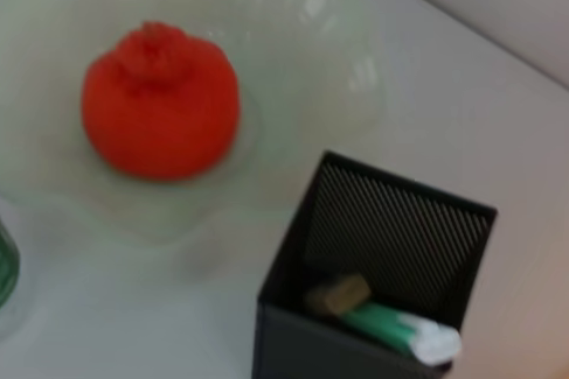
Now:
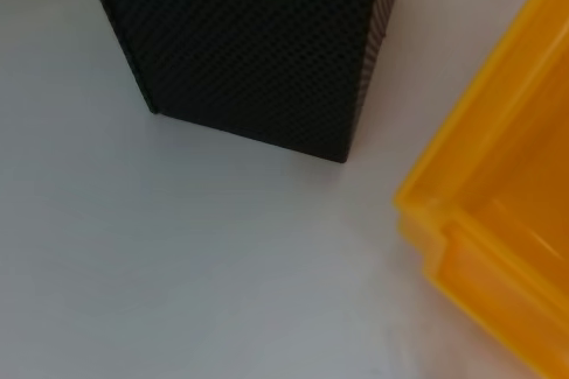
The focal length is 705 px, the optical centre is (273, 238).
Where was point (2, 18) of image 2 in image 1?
[148, 304]
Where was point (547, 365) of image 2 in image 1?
out of view
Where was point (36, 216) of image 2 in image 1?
out of view
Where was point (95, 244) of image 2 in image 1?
out of view
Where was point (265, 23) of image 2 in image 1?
[364, 377]
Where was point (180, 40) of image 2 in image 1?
[299, 368]
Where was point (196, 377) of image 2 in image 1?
out of view
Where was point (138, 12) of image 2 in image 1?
[278, 353]
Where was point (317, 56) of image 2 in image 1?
out of view
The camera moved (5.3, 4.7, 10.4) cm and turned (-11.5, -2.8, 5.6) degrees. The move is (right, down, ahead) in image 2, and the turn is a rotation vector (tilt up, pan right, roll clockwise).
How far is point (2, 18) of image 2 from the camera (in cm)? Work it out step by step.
Same point in image 1: (148, 304)
Lens distortion: small
Without the rotation = (148, 304) rotated by (11.5, 2.8, -5.6) degrees = (183, 172)
Shift in x = 183 - 2 = 181 px
Pixels from centre = 183 - 273 = -90 px
Depth = (focal length · move right - pixels from centre · move ahead) / shift = (705 · 5.3 - (-90) · 10.4) / 181 = (3736.5 - (-936)) / 181 = 4672.5 / 181 = 25.8 cm
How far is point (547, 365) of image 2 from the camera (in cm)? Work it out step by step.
Same point in image 1: out of view, so can't triangulate
Depth by eye ≈ 18.7 cm
